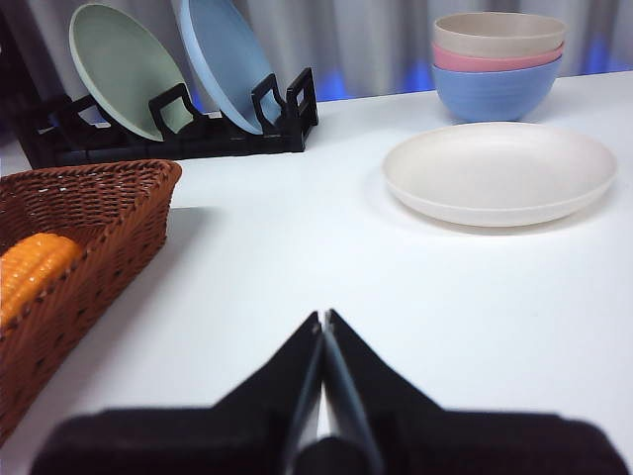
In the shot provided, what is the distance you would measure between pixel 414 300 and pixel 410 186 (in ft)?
0.54

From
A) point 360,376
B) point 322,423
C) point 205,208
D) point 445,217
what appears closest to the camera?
point 360,376

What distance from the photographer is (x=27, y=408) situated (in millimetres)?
266

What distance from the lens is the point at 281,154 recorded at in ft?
1.93

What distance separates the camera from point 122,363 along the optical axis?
0.957 ft

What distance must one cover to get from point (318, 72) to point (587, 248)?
0.58 meters

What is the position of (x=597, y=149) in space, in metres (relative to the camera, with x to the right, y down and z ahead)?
(0.249, -0.079, 0.409)

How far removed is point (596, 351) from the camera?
0.25 m

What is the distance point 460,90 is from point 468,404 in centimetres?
39.8

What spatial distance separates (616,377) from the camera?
236mm

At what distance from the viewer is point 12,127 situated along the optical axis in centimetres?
62.9

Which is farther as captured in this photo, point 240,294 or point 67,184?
point 67,184

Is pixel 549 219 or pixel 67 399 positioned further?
pixel 549 219

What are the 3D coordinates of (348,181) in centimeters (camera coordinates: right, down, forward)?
(2.7, -6.0, 48.8)

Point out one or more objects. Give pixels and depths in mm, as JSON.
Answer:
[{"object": "basket", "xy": [89, 229], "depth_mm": 435}, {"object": "corn", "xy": [35, 273], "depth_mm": 276}]

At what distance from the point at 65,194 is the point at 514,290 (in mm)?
408

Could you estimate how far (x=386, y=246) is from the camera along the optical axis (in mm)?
368

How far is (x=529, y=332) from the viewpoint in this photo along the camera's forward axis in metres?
0.27
